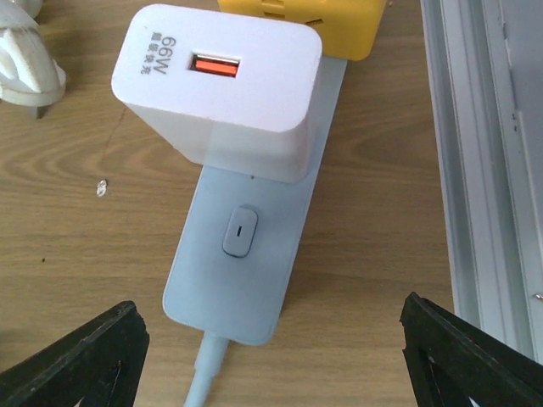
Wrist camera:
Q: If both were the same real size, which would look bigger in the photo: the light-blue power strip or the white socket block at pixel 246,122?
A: the white socket block
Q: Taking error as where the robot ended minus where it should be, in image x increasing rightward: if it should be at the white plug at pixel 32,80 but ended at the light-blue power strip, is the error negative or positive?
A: positive
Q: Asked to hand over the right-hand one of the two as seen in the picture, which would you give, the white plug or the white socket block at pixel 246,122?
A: the white socket block
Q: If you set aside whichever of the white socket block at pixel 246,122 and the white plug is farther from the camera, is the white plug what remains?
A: no
